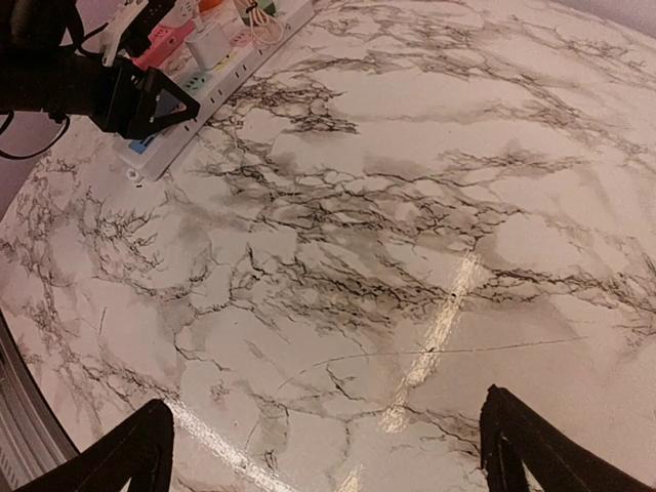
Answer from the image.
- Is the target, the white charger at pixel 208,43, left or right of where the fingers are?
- left
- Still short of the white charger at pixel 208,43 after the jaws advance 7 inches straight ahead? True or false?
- true
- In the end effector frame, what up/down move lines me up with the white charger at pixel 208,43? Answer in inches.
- 5.5 inches up
